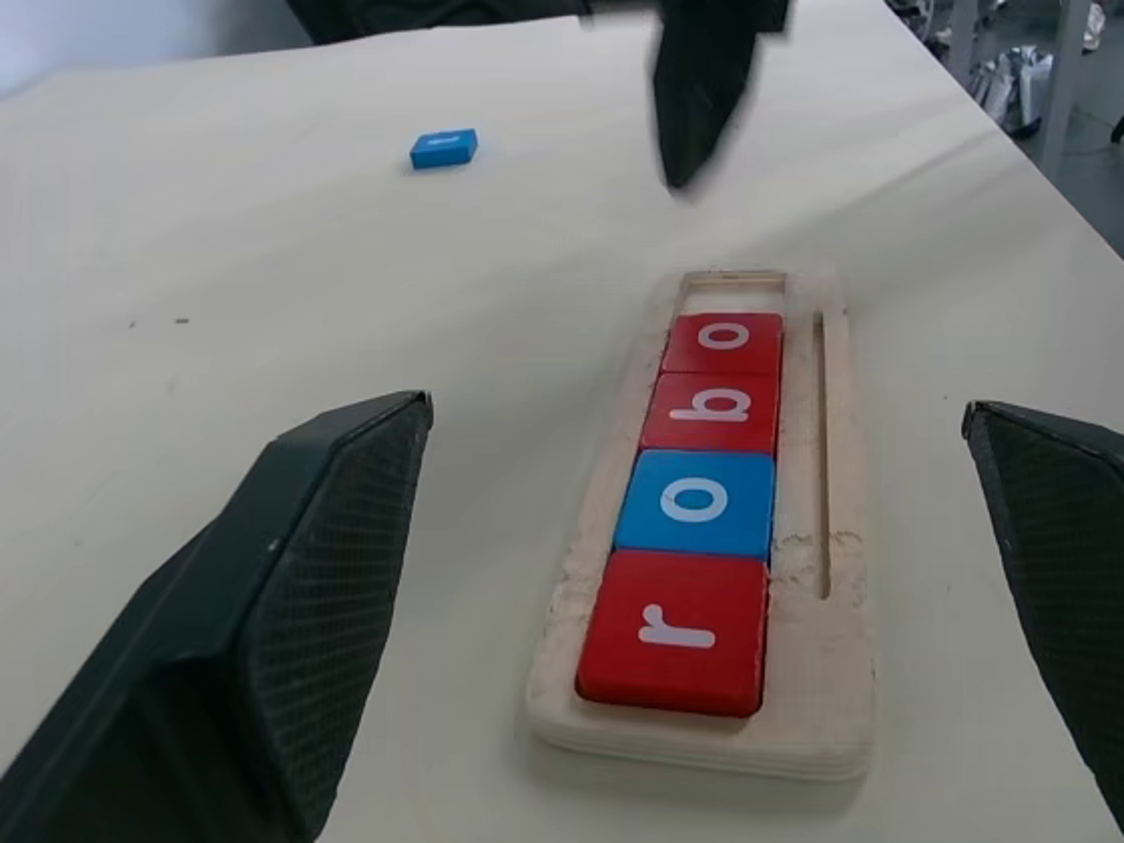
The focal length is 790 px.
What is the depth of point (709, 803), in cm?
12.0
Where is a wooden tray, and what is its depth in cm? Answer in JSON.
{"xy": [809, 731], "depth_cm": 12.0}
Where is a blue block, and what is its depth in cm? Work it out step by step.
Position in the image: (689, 500)
Edge pixels: (626, 496), (772, 508)
Apparent span = √((772 - 626)² + (508 - 496)²) = 146 px
True span ≈ 2.9 cm
Distance from the camera = focal length × true span / apparent span = 790 × 2.9 / 146 = 15.7 cm
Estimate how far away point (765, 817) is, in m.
0.117
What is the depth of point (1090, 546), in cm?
7.5
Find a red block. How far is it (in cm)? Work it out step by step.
Position in the image: (675, 641)
Edge pixels: (590, 627), (763, 639)
Apparent span = √((763 - 590)² + (639 - 627)²) = 173 px
True span ≈ 2.9 cm
Distance from the camera = focal length × true span / apparent span = 790 × 2.9 / 173 = 13.2 cm
